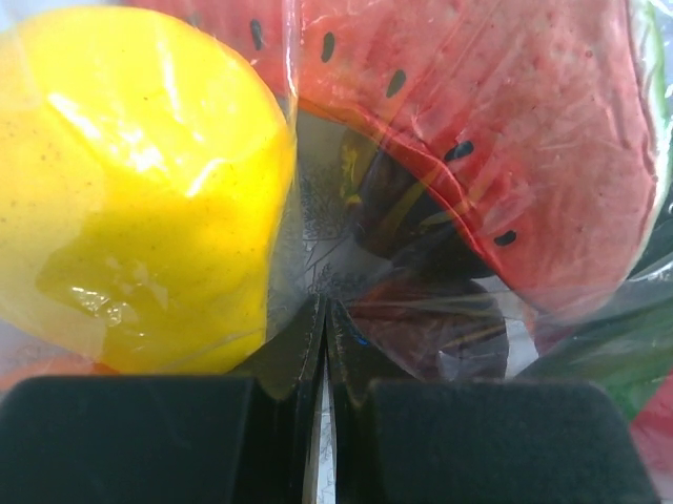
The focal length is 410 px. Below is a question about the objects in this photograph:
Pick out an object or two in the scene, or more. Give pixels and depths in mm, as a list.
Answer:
- yellow fruit [137, 189]: 89 mm
- watermelon slice [473, 126]: 152 mm

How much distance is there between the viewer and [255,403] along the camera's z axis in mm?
34

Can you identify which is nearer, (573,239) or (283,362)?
(283,362)

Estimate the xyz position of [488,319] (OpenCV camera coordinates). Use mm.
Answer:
(62, 25, 158)

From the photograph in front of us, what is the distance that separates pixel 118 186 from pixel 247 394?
0.239 ft

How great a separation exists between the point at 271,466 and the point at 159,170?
0.069 meters

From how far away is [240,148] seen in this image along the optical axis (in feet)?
0.322

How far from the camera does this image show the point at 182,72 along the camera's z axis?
93 mm

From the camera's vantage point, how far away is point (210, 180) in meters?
0.095

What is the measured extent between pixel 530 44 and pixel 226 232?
133mm

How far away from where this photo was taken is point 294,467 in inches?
2.38

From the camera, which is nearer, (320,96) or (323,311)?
(323,311)

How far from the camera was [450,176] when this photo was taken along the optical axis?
0.497 ft

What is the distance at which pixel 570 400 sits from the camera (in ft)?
0.107

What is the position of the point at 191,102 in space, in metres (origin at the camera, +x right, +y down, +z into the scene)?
(-0.031, -0.035, 0.094)

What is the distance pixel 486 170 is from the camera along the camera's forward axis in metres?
0.153

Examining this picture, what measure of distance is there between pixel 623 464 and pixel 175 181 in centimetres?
8.9

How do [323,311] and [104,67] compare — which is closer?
[104,67]
